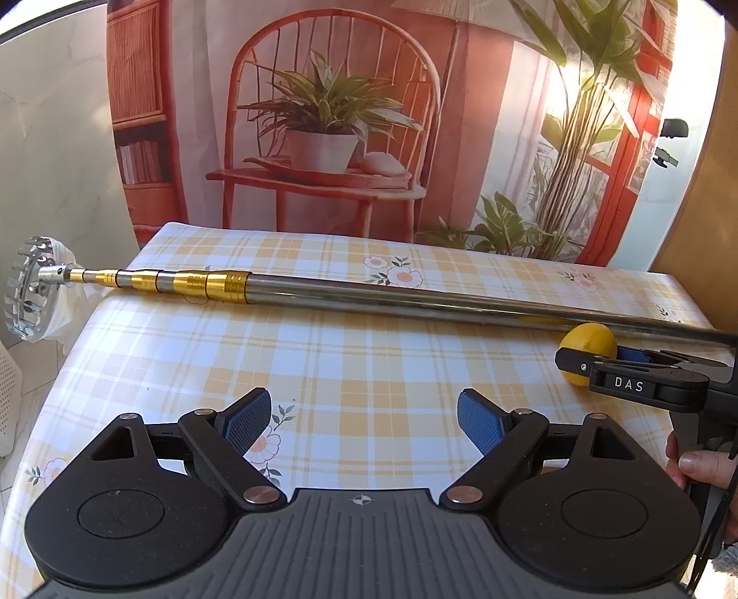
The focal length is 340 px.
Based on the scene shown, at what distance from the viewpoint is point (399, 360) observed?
26.8 cm

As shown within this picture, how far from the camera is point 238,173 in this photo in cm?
62.6

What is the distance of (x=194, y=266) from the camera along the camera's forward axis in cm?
34.2

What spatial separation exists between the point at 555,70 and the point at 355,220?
1.665 ft

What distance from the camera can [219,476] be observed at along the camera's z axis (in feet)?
0.210

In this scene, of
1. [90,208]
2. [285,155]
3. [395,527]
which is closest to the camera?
[395,527]

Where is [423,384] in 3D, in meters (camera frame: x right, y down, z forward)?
(0.044, 0.055, 0.253)

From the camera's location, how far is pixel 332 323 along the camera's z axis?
0.957ft

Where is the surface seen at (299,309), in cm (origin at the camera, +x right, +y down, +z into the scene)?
(-5.7, -0.2, 30.2)

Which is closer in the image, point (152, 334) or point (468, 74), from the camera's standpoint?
point (152, 334)

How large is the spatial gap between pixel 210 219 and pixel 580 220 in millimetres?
816

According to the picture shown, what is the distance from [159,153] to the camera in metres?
0.585

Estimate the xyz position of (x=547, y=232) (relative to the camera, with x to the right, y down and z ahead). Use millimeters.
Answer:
(398, -173, 665)

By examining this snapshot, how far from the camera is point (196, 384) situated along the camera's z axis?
0.771ft

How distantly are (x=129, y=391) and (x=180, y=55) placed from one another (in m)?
0.610

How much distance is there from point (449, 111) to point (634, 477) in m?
0.627

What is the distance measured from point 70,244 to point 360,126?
979 millimetres

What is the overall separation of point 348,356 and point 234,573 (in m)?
0.229

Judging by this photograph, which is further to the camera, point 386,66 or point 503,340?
point 386,66

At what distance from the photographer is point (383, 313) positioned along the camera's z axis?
297 mm

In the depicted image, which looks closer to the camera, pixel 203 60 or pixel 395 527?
pixel 395 527

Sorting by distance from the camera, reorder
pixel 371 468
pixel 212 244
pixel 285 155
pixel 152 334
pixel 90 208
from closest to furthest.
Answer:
pixel 371 468 → pixel 152 334 → pixel 212 244 → pixel 285 155 → pixel 90 208

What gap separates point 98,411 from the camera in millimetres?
204
